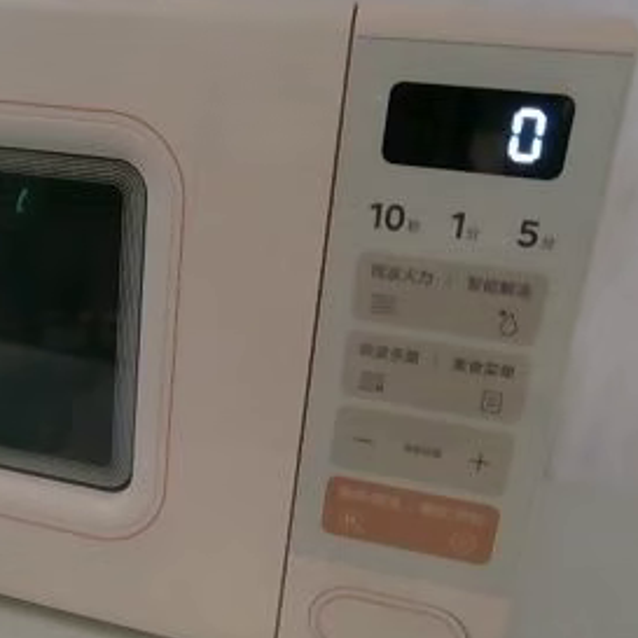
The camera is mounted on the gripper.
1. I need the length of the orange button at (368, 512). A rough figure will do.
I'd guess 6 cm.
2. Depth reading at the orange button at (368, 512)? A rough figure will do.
Somewhere near 32 cm.
